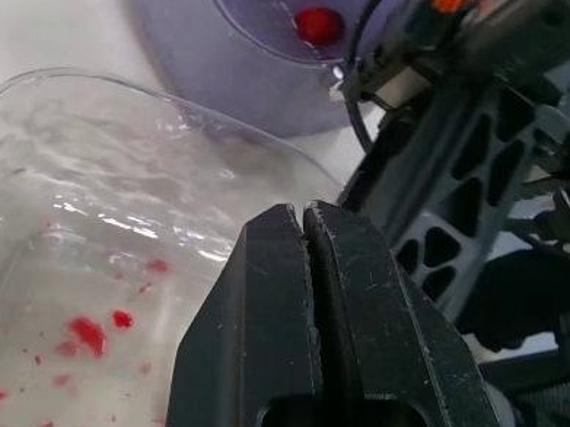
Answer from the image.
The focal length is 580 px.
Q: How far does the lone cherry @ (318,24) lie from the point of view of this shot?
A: 37.9 cm
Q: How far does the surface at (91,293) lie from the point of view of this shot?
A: 24.0 cm
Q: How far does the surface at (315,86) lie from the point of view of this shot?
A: 30.2 cm
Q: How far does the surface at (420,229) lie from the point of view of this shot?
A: 12.1 cm
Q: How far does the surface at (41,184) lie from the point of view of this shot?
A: 25.0 cm
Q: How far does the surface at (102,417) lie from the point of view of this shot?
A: 21.7 cm
